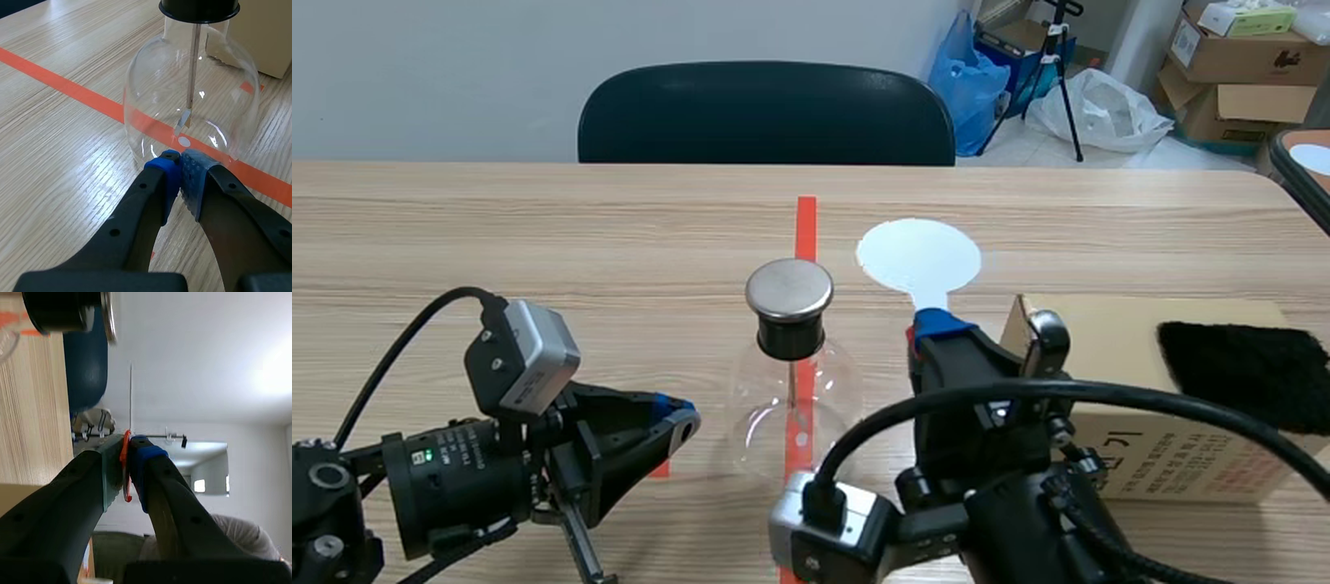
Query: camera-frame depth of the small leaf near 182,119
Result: Approx. 6 inches
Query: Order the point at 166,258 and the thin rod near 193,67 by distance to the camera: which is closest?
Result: The thin rod near 193,67
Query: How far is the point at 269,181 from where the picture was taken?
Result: Approx. 7 inches
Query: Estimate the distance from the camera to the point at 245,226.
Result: Approx. 3 inches
